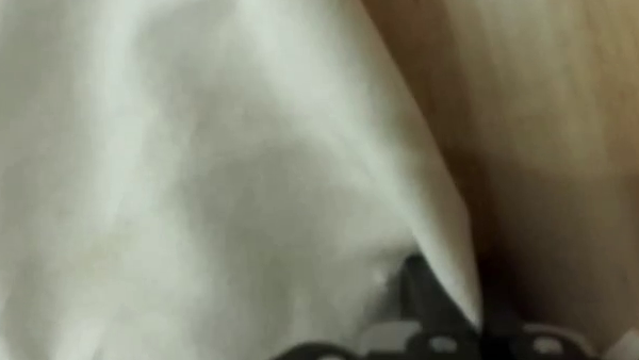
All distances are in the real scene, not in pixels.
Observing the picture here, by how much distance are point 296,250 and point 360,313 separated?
0.065 ft

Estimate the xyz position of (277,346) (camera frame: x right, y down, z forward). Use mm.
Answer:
(-9, 37, 169)

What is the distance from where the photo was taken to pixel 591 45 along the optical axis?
0.502 ft

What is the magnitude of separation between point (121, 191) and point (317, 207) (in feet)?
0.17

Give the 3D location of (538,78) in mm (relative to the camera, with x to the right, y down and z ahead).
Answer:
(44, -20, 159)

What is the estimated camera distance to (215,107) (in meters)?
0.18

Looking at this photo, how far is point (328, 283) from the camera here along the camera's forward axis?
17.0cm

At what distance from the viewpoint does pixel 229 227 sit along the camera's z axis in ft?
0.57

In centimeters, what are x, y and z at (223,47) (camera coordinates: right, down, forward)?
(-2.2, -3.0, 18.0)

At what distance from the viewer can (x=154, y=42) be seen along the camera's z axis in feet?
0.61

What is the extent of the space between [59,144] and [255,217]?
2.39 inches

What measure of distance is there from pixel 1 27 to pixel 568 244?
0.485 feet

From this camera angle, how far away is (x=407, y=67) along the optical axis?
176 millimetres

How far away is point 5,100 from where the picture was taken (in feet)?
0.67

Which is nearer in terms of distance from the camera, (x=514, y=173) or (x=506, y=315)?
(x=506, y=315)

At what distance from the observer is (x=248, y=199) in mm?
176

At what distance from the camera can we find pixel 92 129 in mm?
197

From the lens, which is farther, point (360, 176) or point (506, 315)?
point (360, 176)

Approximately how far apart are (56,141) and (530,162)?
0.386 ft
